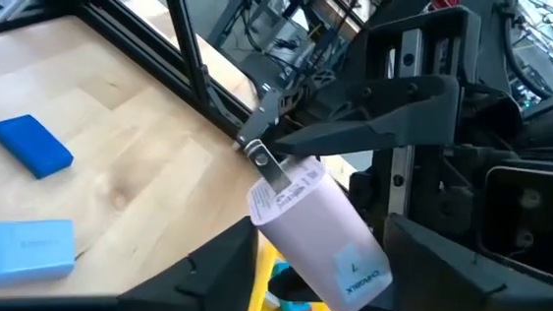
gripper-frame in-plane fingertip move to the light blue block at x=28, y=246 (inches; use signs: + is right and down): -8.8, 3.4
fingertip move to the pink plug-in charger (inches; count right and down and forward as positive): -0.3, -0.2, -0.1
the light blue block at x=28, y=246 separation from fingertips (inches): 10.6
